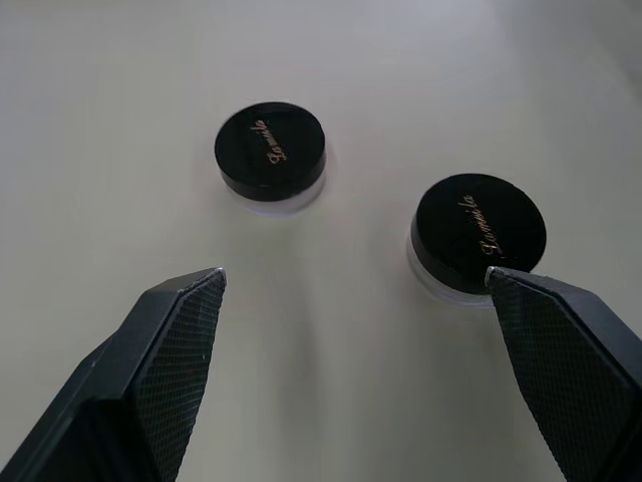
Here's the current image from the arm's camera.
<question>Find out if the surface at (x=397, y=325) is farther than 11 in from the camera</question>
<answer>no</answer>
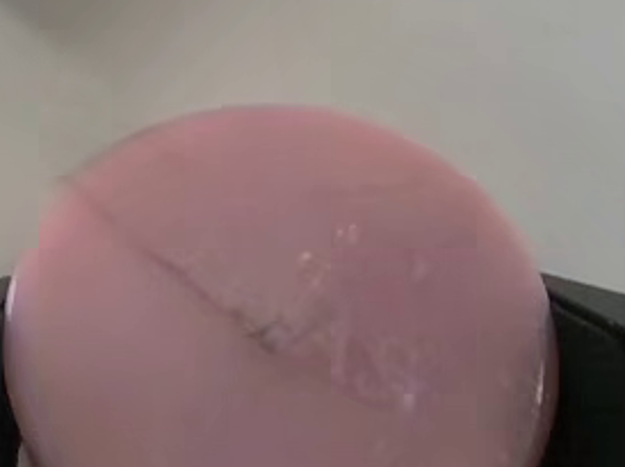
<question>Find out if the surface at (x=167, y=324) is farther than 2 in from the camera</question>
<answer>yes</answer>
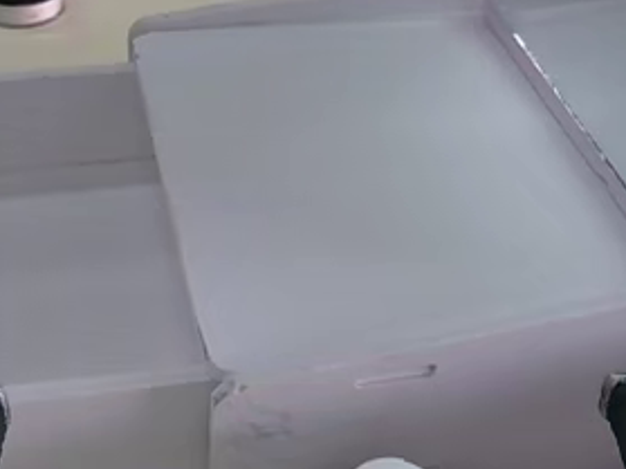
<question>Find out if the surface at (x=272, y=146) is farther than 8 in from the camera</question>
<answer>yes</answer>
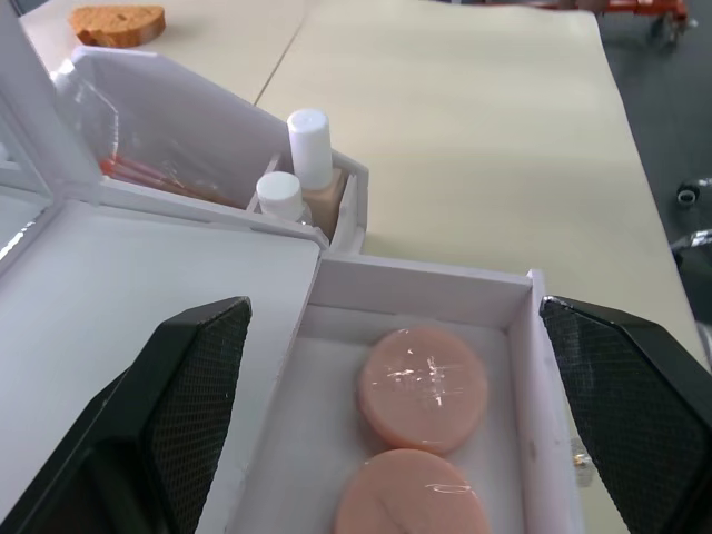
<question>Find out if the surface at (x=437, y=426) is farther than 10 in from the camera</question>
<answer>no</answer>
